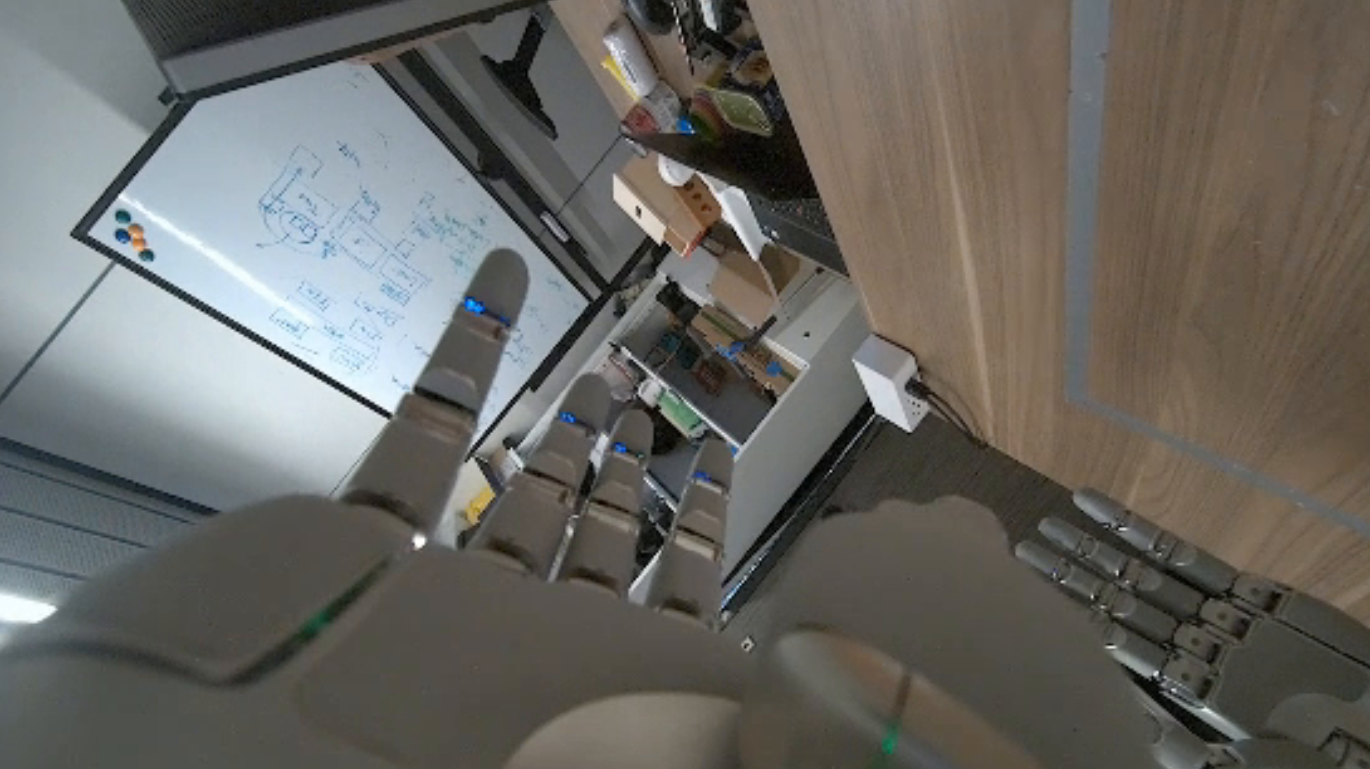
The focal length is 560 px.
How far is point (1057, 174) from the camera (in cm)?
37.2
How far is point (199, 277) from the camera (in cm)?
147.5
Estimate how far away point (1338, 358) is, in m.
0.334
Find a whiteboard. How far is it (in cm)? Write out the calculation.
Pixel: (317, 224)
Edges: (282, 352), (419, 118)
Span in the image = √((419 − 282)² + (352 − 118)²) = 271 px
Physical span ≈ 75.2 cm
Distance from the camera = focal length × physical span ÷ span in the image = 560 × 75.2 ÷ 271 = 155.4 cm
